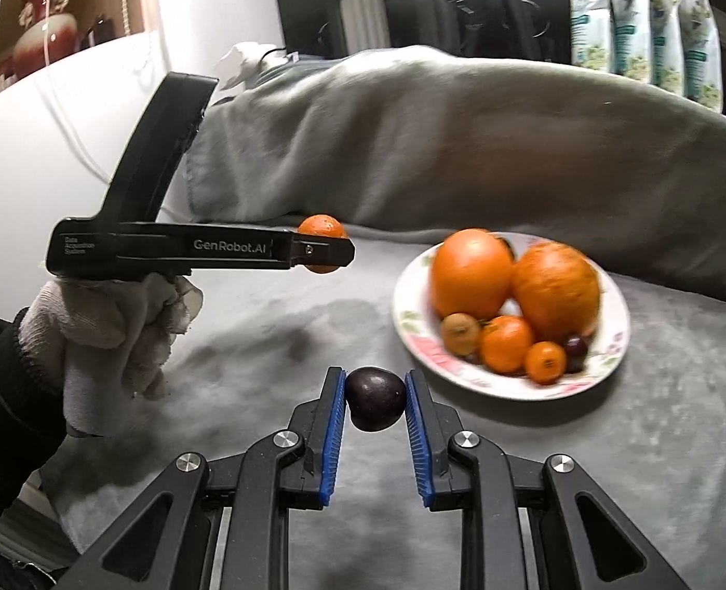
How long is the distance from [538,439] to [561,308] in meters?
0.079

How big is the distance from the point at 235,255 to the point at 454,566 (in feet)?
0.590

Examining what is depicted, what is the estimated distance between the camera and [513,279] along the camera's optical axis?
0.200 metres

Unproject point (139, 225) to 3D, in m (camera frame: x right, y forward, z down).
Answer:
(-0.092, 0.107, -0.029)

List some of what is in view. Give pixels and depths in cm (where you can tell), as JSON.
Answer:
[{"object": "dark purple plum", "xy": [375, 398], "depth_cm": 10.7}, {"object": "plate", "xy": [616, 354], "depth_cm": 15.4}, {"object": "mandarin", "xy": [319, 227]}, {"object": "white wall", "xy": [32, 167]}]

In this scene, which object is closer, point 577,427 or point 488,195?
point 577,427

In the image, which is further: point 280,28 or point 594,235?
point 280,28

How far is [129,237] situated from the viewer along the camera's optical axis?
10.7cm

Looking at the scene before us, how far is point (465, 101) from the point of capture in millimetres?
235

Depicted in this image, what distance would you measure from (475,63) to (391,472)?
1.061 ft

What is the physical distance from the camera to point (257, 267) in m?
0.142

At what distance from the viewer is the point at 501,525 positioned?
0.045 metres

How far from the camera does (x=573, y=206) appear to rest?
0.249 m

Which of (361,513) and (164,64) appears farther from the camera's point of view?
(164,64)

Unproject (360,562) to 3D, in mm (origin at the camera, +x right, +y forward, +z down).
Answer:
(-3, 117, 132)

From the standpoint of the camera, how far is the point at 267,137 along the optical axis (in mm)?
353

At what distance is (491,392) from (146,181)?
202 millimetres

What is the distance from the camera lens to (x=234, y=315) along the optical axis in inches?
11.67
